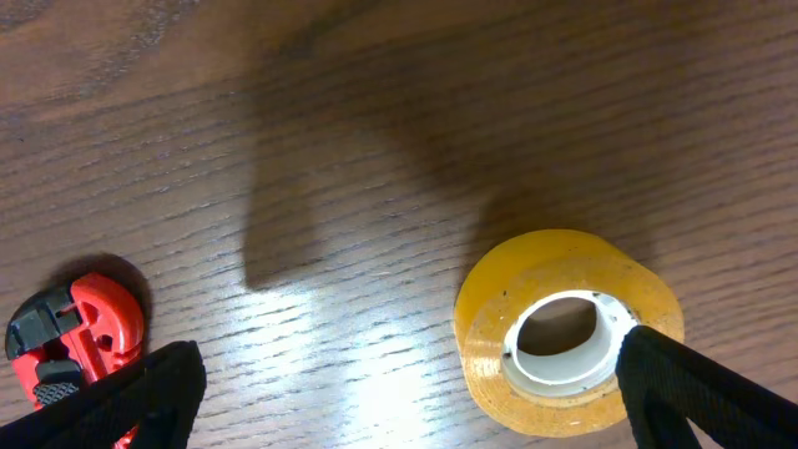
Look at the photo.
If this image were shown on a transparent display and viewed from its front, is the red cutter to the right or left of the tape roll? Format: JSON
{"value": "left"}

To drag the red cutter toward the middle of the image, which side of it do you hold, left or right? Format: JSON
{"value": "right"}

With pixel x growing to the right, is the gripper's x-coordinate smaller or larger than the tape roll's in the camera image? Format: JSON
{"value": "smaller"}

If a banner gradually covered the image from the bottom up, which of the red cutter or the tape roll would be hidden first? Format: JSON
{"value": "the tape roll"}

